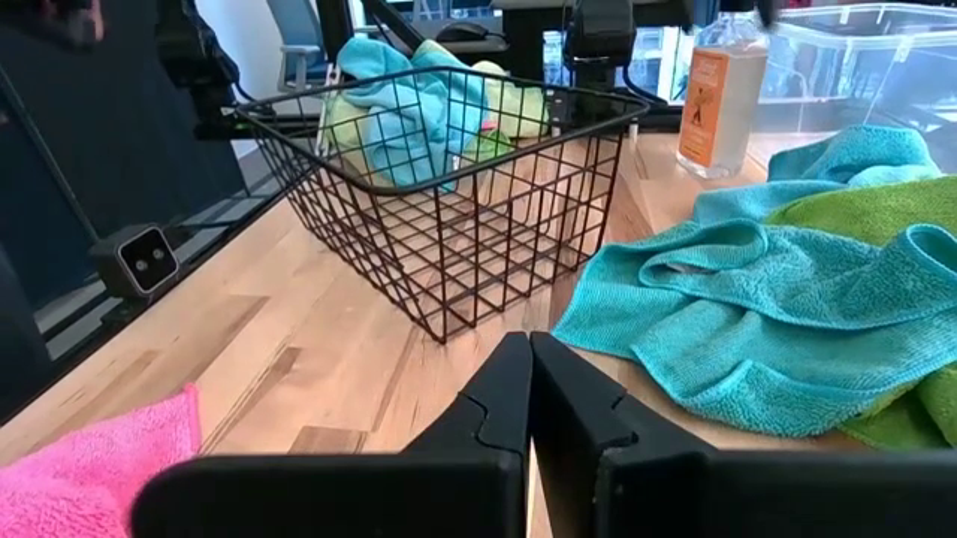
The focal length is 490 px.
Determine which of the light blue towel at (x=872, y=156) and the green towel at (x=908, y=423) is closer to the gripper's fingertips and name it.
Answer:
the green towel
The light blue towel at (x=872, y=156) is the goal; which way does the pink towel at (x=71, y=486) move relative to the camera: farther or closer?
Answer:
farther
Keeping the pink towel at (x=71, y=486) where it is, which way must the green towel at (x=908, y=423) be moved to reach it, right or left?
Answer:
left
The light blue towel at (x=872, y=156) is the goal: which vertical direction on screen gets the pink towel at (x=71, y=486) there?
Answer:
up
